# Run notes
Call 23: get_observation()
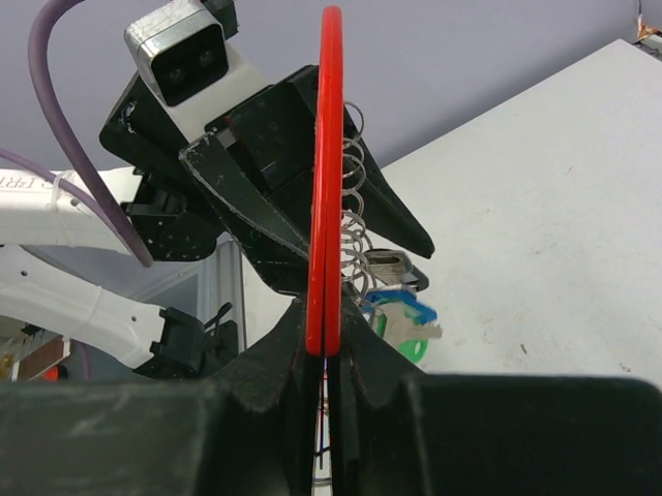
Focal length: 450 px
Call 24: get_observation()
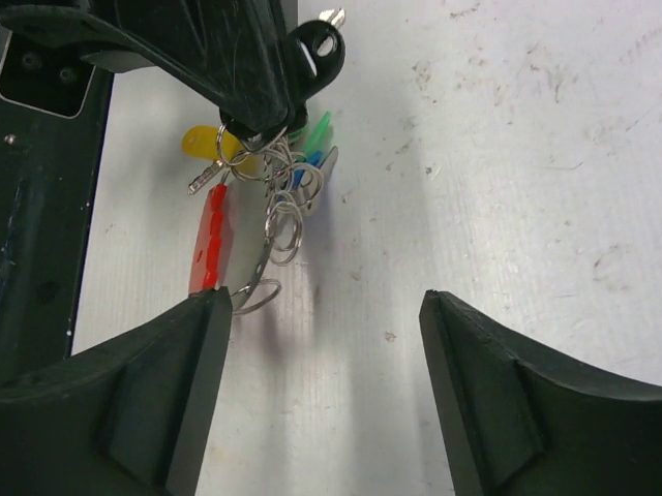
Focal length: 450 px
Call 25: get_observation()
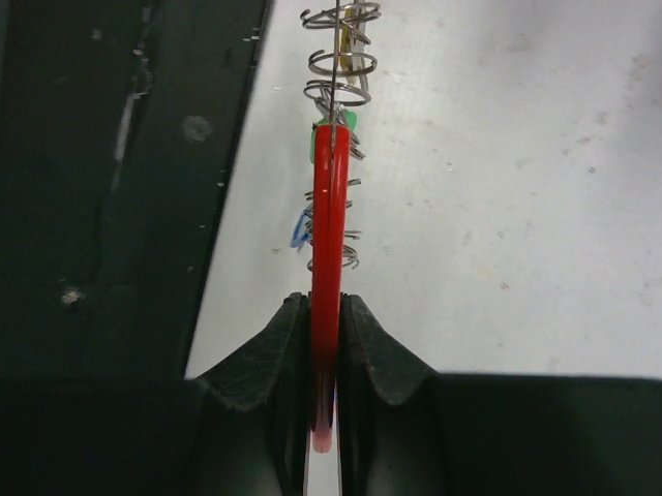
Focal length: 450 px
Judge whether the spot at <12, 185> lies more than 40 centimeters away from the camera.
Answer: No
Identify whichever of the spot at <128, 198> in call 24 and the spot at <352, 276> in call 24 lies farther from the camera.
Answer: spot at <128, 198> in call 24
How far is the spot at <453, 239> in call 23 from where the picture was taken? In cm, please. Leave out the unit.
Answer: 60.2
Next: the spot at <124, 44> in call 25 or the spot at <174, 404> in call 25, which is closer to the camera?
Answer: spot at <174, 404> in call 25
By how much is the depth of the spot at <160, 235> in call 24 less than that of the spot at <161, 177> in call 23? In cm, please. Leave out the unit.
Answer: 5.0
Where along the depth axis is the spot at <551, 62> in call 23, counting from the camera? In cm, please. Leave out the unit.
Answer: 70.6
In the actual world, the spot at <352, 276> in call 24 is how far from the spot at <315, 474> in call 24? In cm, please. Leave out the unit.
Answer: 10.0
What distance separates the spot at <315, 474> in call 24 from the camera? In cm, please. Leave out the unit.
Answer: 21.5
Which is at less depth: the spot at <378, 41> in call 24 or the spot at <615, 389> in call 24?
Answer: spot at <615, 389> in call 24
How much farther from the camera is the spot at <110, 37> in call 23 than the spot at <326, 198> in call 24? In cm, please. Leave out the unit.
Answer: 30.6
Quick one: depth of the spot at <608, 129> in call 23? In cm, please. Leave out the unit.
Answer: 58.7
